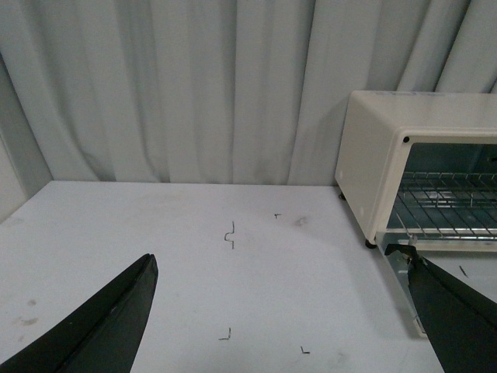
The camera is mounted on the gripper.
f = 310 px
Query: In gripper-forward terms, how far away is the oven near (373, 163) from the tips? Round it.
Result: 0.31 meters
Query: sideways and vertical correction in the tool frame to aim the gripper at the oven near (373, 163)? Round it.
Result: 0.17 meters to the right, then 0.11 meters down
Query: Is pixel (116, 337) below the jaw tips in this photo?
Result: yes
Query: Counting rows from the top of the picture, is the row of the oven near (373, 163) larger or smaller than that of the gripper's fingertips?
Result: smaller
